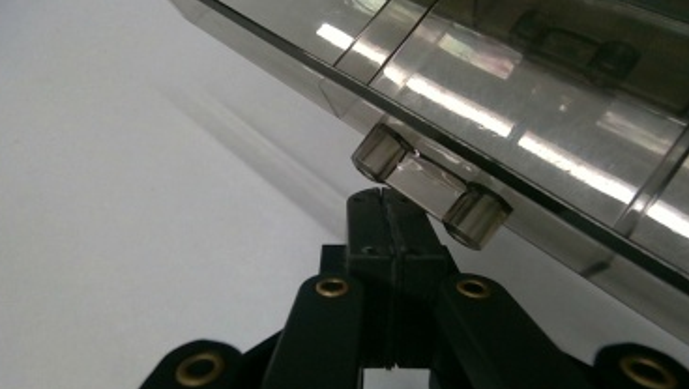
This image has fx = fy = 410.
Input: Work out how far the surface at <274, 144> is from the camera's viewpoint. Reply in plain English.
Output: The distance between the lens and the surface at <274, 144> is 6.2 inches.
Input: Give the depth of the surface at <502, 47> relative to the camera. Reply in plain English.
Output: From where the picture was taken, the surface at <502, 47> is about 5.8 inches away.
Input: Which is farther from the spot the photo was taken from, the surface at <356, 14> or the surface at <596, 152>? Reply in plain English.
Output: Checking the surface at <356, 14> against the surface at <596, 152>, the farther from the camera turns out to be the surface at <356, 14>.
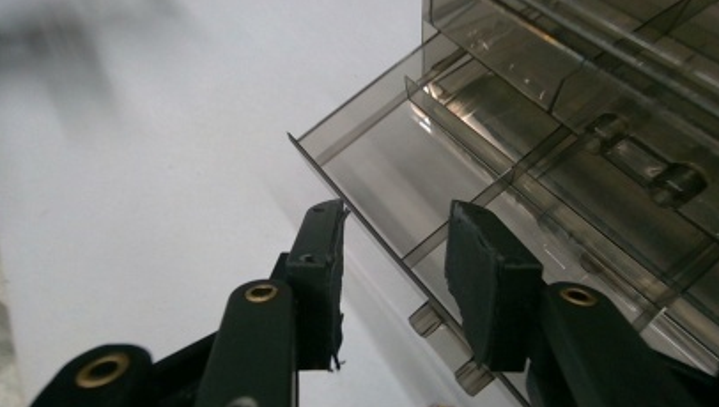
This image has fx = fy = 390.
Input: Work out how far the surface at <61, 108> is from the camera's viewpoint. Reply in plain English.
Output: The distance between the lens and the surface at <61, 108> is 12.0 inches.
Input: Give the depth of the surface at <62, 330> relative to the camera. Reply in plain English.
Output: From where the picture was taken, the surface at <62, 330> is about 8.4 inches away.
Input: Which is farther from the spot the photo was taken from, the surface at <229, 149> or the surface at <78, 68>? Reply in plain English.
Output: Checking the surface at <229, 149> against the surface at <78, 68>, the farther from the camera turns out to be the surface at <78, 68>.
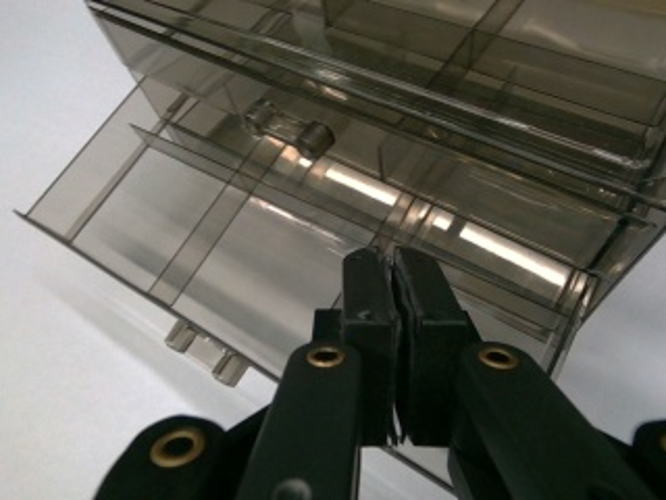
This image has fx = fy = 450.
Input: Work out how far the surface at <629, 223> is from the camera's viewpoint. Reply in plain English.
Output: The distance between the lens and the surface at <629, 223> is 4.5 inches.
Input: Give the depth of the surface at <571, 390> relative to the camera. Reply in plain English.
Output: From where the picture was taken, the surface at <571, 390> is about 7.1 inches away.
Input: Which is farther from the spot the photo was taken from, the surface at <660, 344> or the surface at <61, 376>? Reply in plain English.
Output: Checking the surface at <660, 344> against the surface at <61, 376>, the farther from the camera turns out to be the surface at <61, 376>.
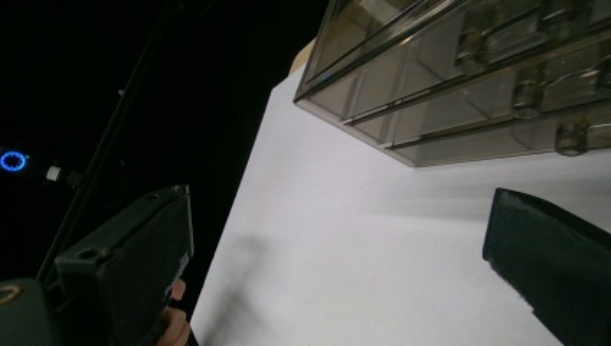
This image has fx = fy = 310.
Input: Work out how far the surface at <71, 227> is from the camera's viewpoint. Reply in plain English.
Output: The distance between the lens and the surface at <71, 227> is 40.5 inches.
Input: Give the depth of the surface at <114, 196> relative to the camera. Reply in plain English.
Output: From where the picture was taken, the surface at <114, 196> is about 43.8 inches away.
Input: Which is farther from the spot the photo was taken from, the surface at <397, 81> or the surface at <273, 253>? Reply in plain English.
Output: Checking the surface at <397, 81> against the surface at <273, 253>, the farther from the camera turns out to be the surface at <273, 253>.
